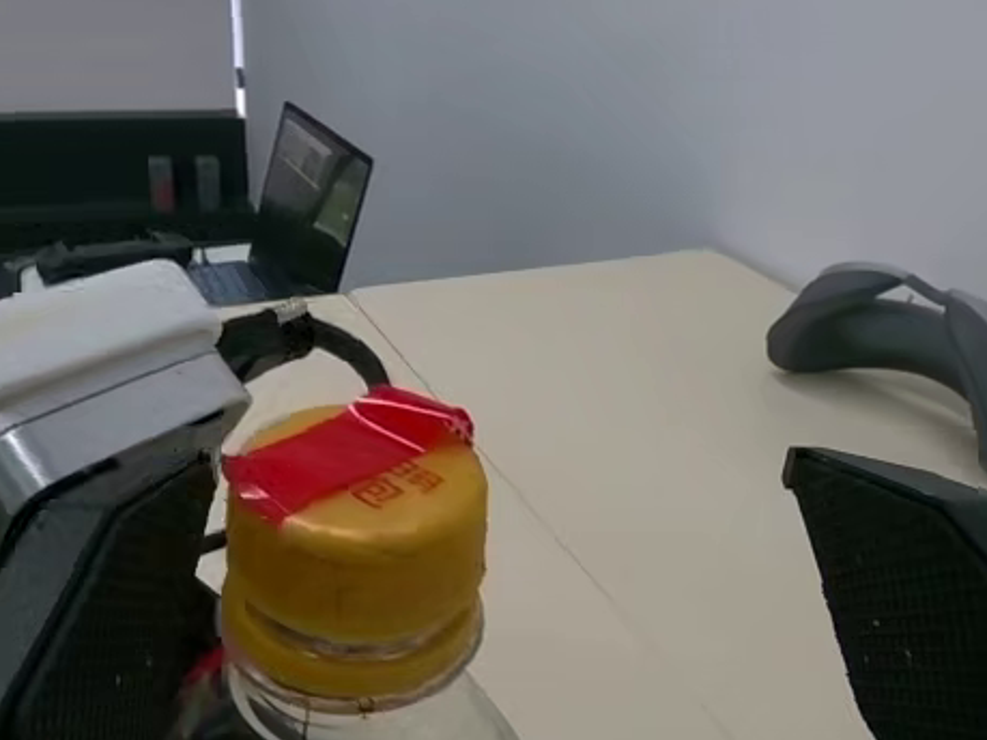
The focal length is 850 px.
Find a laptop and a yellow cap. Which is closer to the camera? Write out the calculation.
Laptop: pixel (321, 171), depth ≈ 89.4 cm
Yellow cap: pixel (349, 599), depth ≈ 8.4 cm
Depths: 8.4 < 89.4
Answer: yellow cap
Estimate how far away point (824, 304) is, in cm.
55.0
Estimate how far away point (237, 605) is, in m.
0.093
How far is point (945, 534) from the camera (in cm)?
7.4
